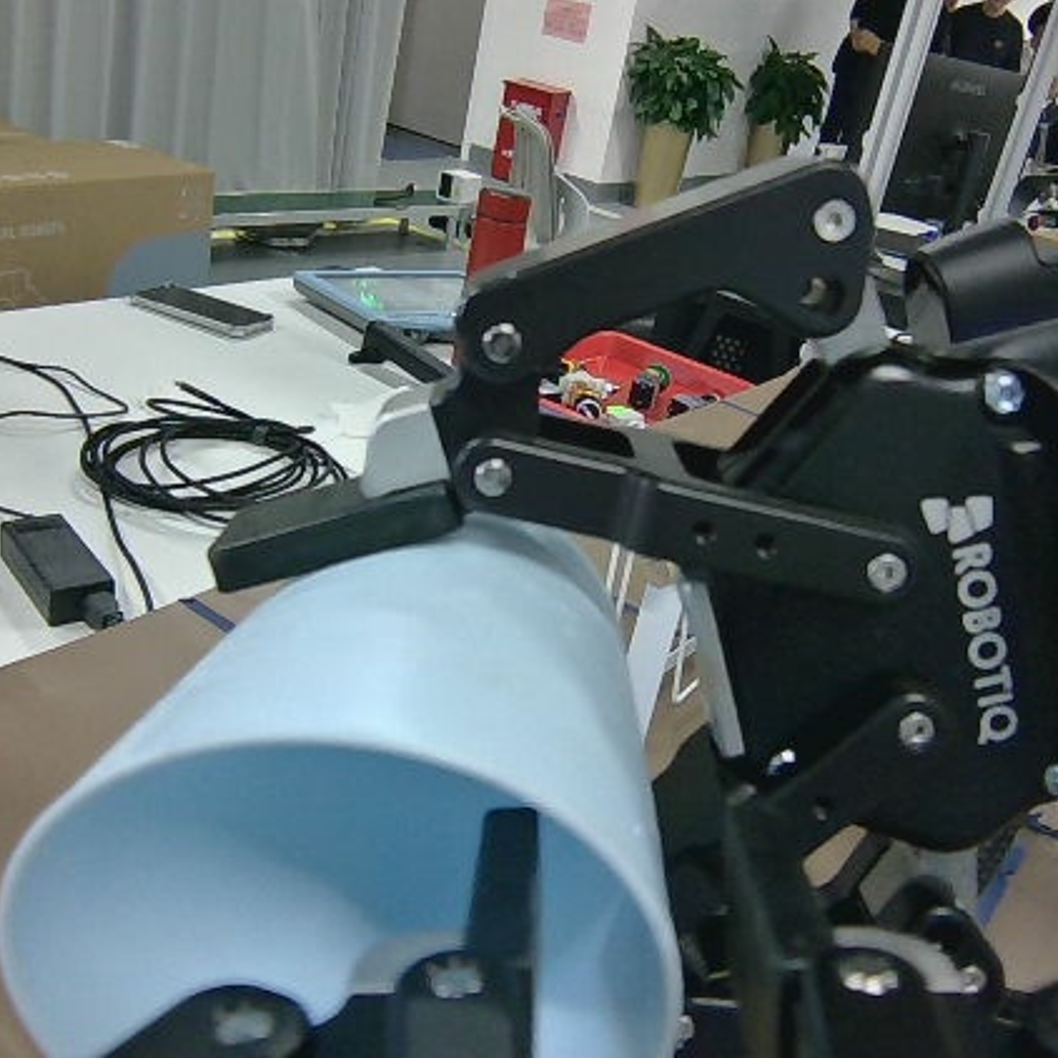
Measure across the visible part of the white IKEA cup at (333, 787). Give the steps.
True span ~ 6.9 cm
Edges: (74, 786), (648, 789)
Apparent span = sqrt((648 - 74)**2 + (789 - 786)**2) = 574 px
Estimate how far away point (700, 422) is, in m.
1.199
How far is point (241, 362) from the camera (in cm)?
131.5
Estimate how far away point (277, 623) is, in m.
0.153
